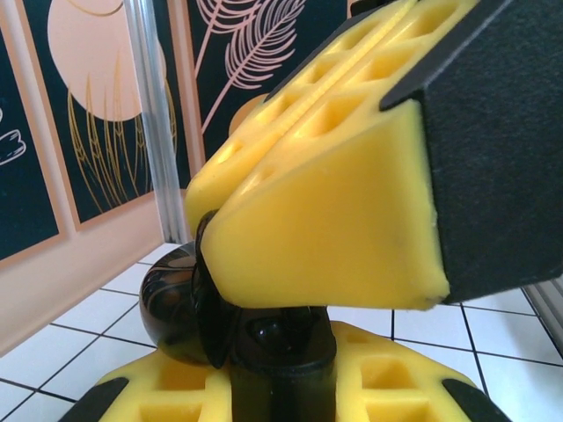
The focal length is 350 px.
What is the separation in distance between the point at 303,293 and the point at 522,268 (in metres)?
0.040

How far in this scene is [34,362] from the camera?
45.1 cm

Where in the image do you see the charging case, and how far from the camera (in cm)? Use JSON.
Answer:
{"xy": [173, 308], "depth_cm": 5.9}

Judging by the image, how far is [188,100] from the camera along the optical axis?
2.428 ft

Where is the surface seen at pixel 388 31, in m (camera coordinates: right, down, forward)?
(0.022, -0.037, 0.069)

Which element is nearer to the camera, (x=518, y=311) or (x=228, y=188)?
(x=228, y=188)

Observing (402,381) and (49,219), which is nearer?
(402,381)

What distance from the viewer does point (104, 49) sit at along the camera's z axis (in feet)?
2.084

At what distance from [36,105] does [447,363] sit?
67.9cm

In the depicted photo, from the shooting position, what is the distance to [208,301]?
61 mm

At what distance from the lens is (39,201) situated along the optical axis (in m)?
0.535

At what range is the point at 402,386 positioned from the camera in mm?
66

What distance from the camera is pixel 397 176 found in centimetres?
4.7

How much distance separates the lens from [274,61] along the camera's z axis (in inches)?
26.02

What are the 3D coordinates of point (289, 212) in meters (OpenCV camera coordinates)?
(0.001, 0.000, 0.051)

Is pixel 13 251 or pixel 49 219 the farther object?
pixel 49 219

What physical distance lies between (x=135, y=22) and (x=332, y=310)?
0.661 meters

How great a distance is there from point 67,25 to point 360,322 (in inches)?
25.91
